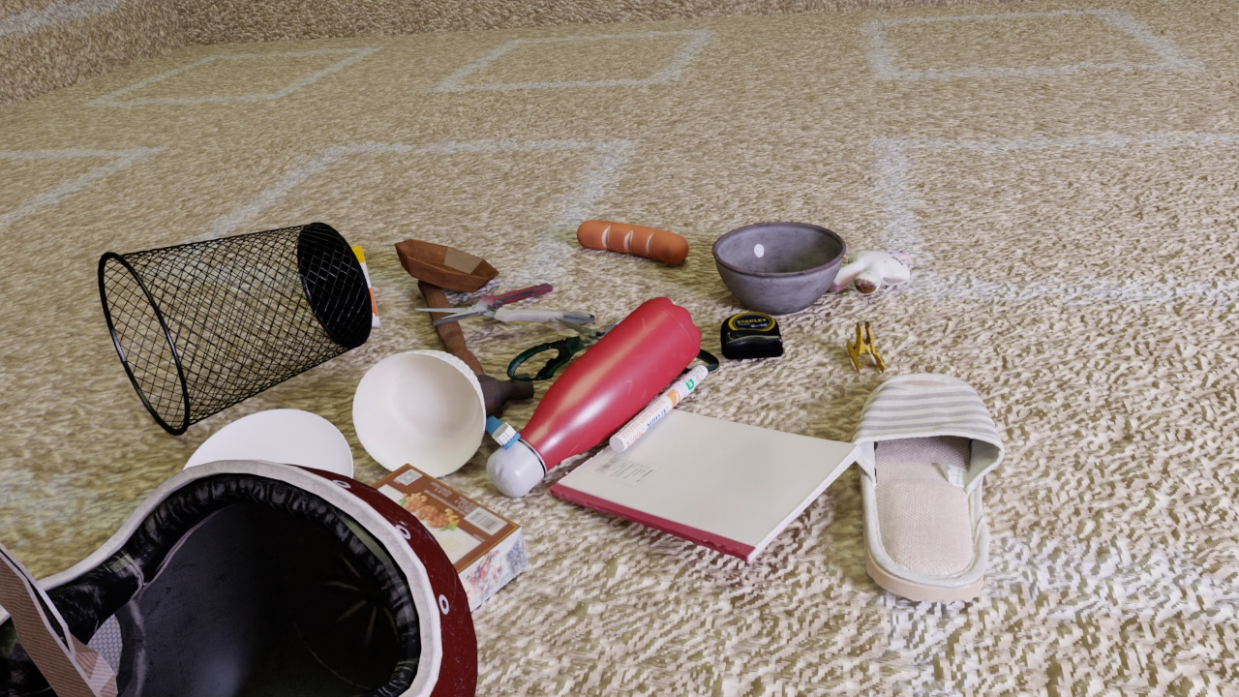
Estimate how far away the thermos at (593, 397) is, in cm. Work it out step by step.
Opposite edges: (495, 486), (689, 313)
Real span across the line of sight: about 23.2 cm
Span in the image = sqrt((689 - 495)^2 + (486 - 313)^2) = 260 px
Focal length: about 890 px
Depth = focal length * real span / span in the image = 890 * 23.2 / 260 = 79.4 cm
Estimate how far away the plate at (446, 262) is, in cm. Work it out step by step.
Opposite edges: (395, 245), (494, 278)
Real span across the line of sight: about 12.8 cm
Span in the image = sqrt((494 - 395)^2 + (278 - 245)^2) = 104 px
Depth = focal length * real span / span in the image = 890 * 12.8 / 104 = 109.5 cm
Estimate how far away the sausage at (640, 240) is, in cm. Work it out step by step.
Opposite edges: (577, 230), (688, 252)
Real span across the line of sight: about 14.7 cm
Span in the image = sqrt((688 - 577)^2 + (252 - 230)^2) = 113 px
Depth = focal length * real span / span in the image = 890 * 14.7 / 113 = 115.8 cm
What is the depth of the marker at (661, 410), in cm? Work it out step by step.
Opposite edges: (611, 449), (707, 368)
Real span across the line of sight: about 11.4 cm
Span in the image = sqrt((707 - 611)^2 + (449 - 368)^2) = 126 px
Depth = focal length * real span / span in the image = 890 * 11.4 / 126 = 80.5 cm
